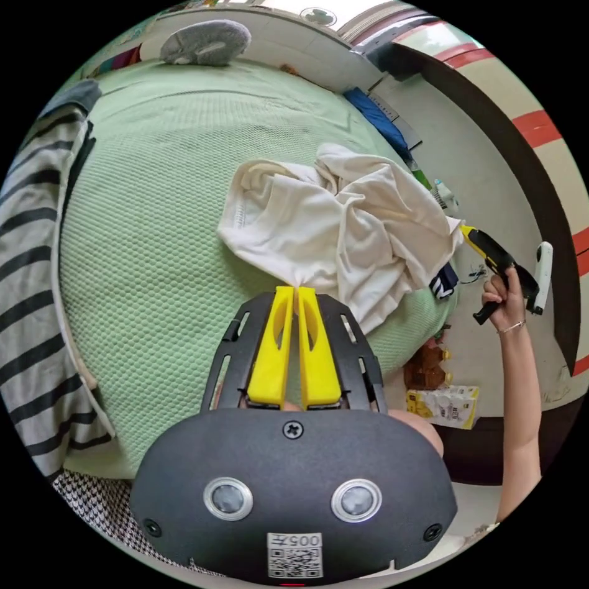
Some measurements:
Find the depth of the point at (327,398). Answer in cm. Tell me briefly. Approximately 6.2 cm.
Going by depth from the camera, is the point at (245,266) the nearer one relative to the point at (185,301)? No
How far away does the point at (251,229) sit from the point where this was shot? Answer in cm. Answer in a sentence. I'd estimate 21.6 cm.
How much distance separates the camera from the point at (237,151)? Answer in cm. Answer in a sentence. Its depth is about 23.4 cm.
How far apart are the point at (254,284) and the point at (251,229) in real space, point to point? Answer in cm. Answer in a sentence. They're about 7.3 cm apart.
